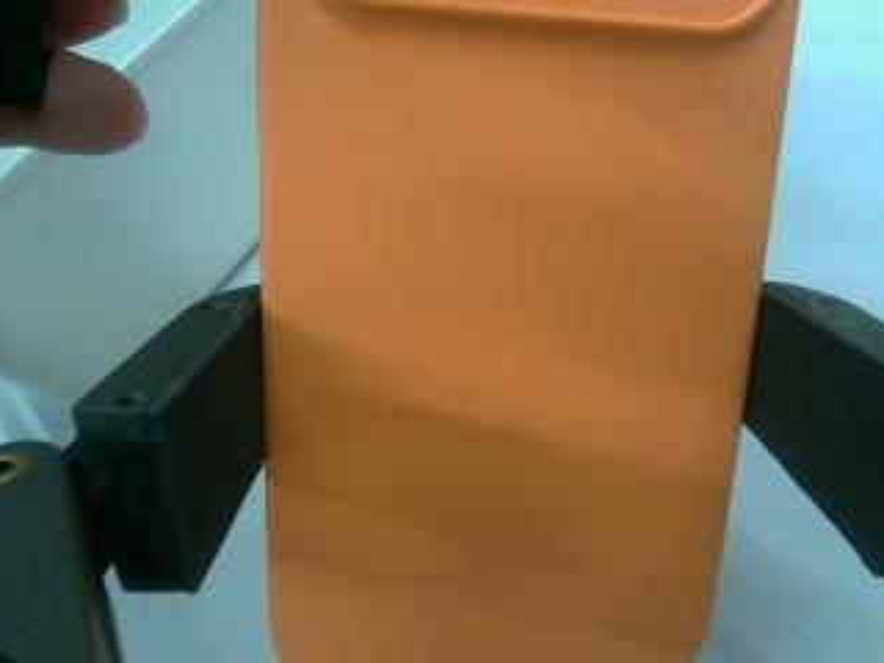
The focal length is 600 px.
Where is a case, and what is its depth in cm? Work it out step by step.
Pixel: (512, 316)
Edge pixels: (263, 331), (752, 331)
Size in the image = 752 - 263 = 489 px
Actual size ≈ 6.8 cm
Distance = focal length * actual size / size in the image = 600 * 6.8 / 489 = 8.3 cm
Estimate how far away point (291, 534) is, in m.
0.086
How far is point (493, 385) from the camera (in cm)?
8.3
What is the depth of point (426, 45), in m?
0.080
